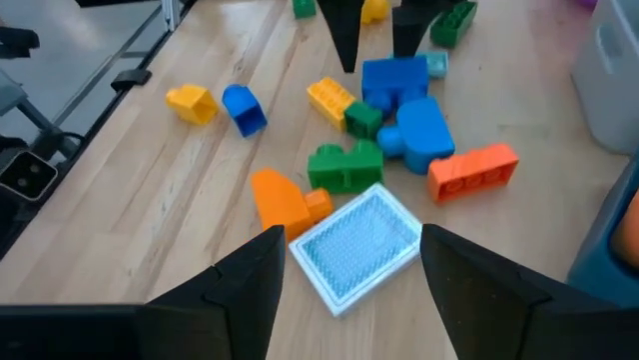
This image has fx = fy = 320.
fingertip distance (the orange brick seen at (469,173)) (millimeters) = 170
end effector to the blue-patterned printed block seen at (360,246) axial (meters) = 0.112
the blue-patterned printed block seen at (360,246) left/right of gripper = right
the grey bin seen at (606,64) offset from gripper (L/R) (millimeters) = right: 214
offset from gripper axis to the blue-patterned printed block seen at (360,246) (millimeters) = right: 19; down: 74
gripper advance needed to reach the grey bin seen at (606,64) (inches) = 6.8
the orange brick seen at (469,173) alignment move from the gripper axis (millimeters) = right: 102; down: 25
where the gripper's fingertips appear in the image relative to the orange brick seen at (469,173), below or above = below
